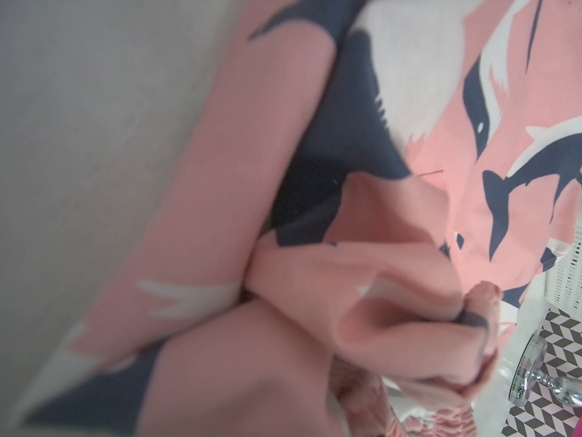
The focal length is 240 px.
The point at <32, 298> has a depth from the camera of 0.052 meters.
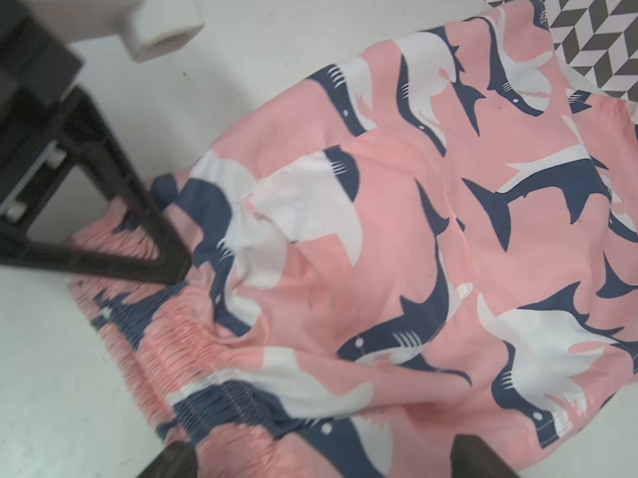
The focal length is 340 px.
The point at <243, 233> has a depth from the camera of 0.157 meters.
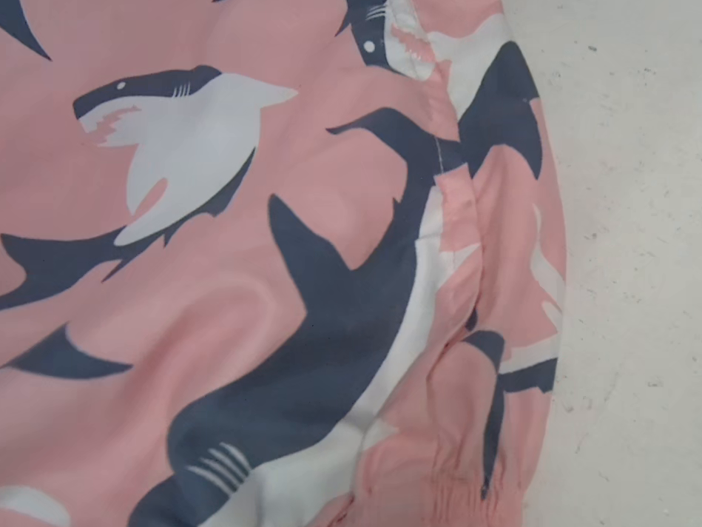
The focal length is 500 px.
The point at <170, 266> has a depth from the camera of 0.169 meters.
